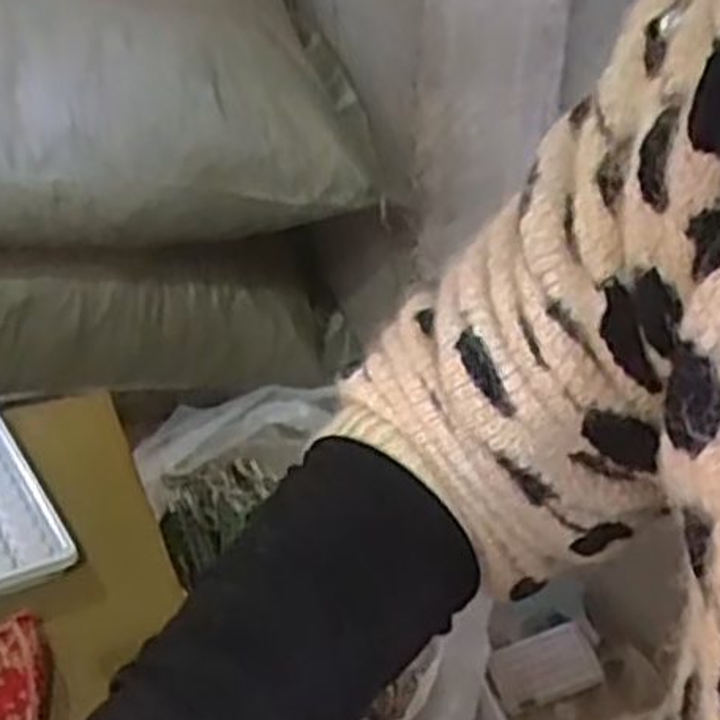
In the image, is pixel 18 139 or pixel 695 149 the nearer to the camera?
pixel 695 149

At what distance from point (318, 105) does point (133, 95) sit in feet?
0.786

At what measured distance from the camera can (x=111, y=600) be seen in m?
0.438

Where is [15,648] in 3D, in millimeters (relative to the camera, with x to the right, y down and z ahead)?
(-131, 109, 386)

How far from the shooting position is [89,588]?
440 millimetres

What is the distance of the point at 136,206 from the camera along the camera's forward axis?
1.275 meters

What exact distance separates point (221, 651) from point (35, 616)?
136 millimetres

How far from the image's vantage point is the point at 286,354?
1.656 meters

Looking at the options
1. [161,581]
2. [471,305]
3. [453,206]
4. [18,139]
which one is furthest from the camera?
[453,206]

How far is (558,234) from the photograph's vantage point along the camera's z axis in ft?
1.019

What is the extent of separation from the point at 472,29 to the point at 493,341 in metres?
1.111

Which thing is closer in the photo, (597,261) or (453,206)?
(597,261)

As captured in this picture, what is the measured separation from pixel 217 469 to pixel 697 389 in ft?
2.464

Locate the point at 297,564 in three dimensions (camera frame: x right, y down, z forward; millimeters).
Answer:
(-21, 68, 341)

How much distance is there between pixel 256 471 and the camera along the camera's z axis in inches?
37.93

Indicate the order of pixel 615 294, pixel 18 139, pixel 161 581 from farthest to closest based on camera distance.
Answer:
pixel 18 139 → pixel 161 581 → pixel 615 294

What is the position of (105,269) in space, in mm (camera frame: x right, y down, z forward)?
(-338, -117, 1414)

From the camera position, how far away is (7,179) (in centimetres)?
118.0

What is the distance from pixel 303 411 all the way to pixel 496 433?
0.524 m

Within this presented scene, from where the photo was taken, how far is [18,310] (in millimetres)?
1410

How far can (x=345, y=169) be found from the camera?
1269 millimetres

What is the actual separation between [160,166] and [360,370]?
3.148 ft

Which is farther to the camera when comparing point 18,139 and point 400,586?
point 18,139
